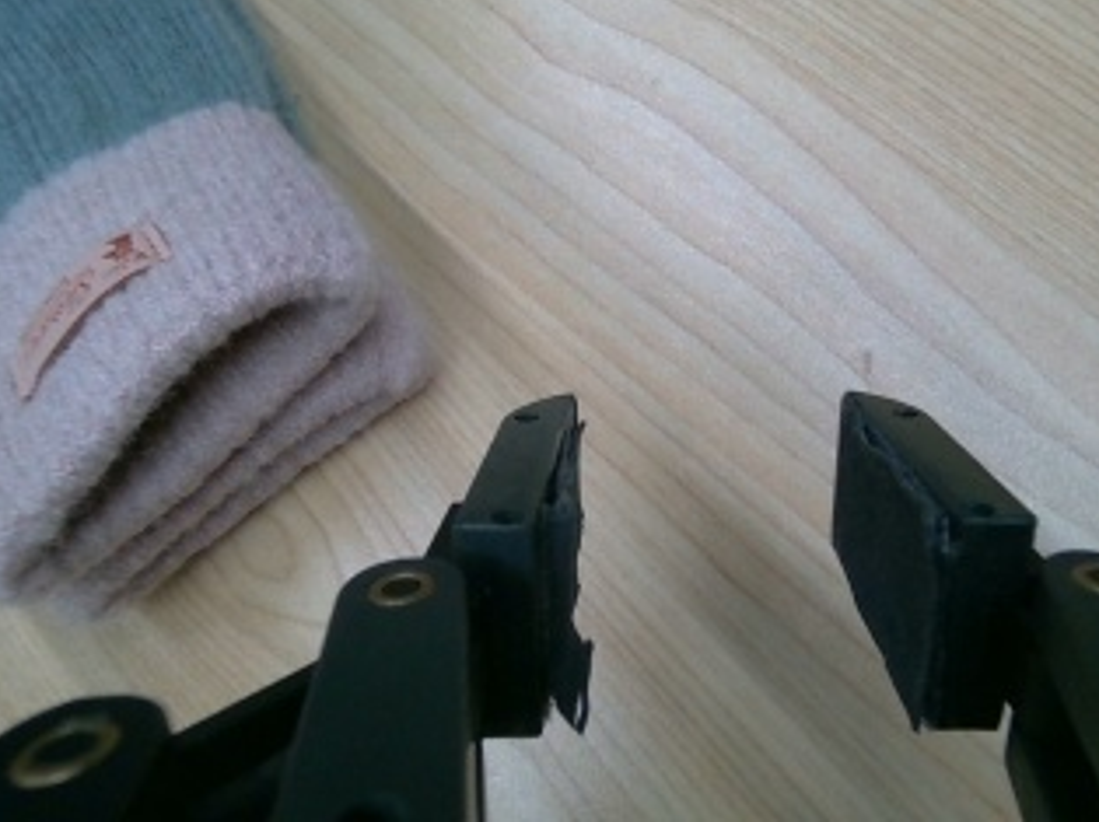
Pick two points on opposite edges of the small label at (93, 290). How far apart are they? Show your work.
Real size ≈ 3.0 cm
Edge pixels: (15, 369), (156, 228)
Apparent size = √((156 - 15)² + (369 - 228)²) = 199 px
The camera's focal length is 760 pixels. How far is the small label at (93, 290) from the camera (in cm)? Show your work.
Distance = focal length · real size / apparent size = 760 · 3.0 / 199 = 11.5 cm
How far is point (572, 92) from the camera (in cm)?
16.5
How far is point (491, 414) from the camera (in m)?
0.148
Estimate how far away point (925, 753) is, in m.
0.127
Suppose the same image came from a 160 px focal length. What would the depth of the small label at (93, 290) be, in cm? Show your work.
Distance = focal length · real size / apparent size = 160 · 3.0 / 199 = 2.4 cm
